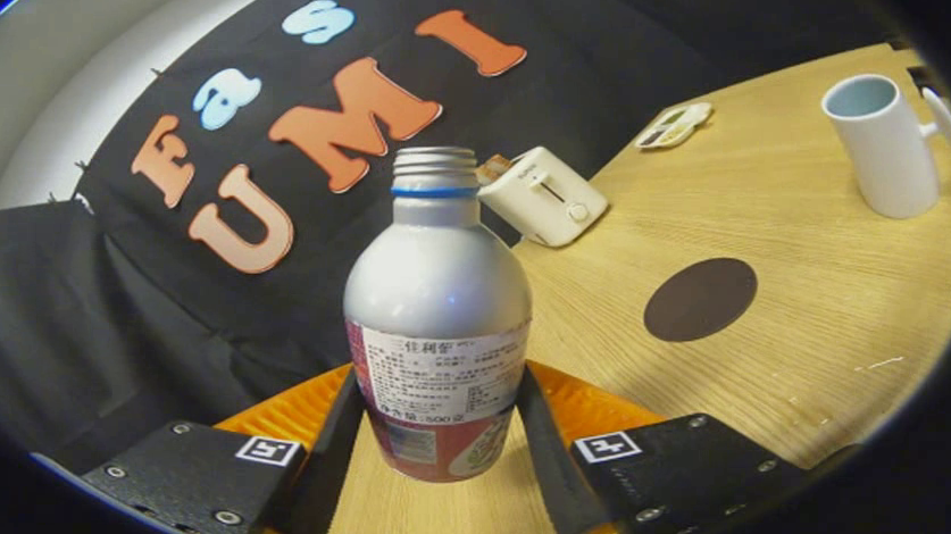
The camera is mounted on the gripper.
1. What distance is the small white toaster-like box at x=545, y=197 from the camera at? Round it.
55 centimeters
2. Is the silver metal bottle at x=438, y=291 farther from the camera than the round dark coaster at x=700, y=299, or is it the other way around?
the round dark coaster
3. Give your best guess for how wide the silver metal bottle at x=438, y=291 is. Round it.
6 centimeters
